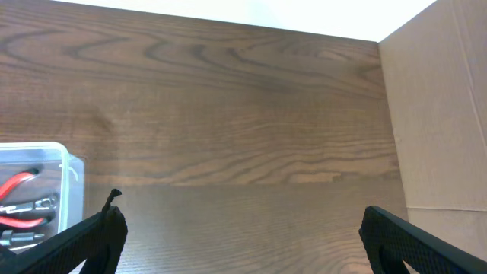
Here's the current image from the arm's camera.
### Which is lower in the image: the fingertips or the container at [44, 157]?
The fingertips.

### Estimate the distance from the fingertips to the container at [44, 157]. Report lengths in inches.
16.5 in.

